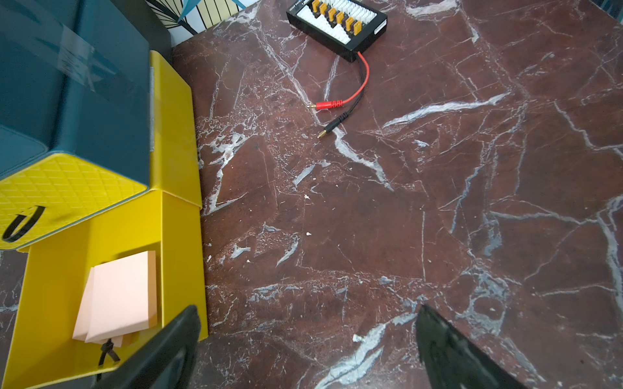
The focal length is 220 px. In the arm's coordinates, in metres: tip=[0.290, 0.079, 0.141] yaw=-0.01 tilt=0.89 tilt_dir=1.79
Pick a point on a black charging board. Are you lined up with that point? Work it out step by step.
Black charging board: at (337, 27)
Where the gripper would land if lowered vertically: (342, 301)
Gap right in the image: about 0.014 m (measured in the arm's xy plane; from this camera angle, the point appears left of the landing spot)
Gap up in the image: about 0.321 m
Image right, in the arm's axes = (cos(yaw), sin(yaw)) = (cos(-0.01), sin(-0.01)) = (1.000, -0.010)
Image up, in the arm's axes = (-sin(yaw), cos(yaw)) = (0.010, 1.000)
Move = gap right * image right + gap up * image up = 0.014 * (1.000, -0.010) + 0.321 * (0.010, 1.000) = (0.017, 0.321) m
Goal = tip + move = (0.290, 0.079) + (0.017, 0.321) = (0.307, 0.400) m
Distance to move = sqrt(0.017^2 + 0.321^2) = 0.321 m
Lined up (within 0.02 m)? 0.321 >= 0.02, so no
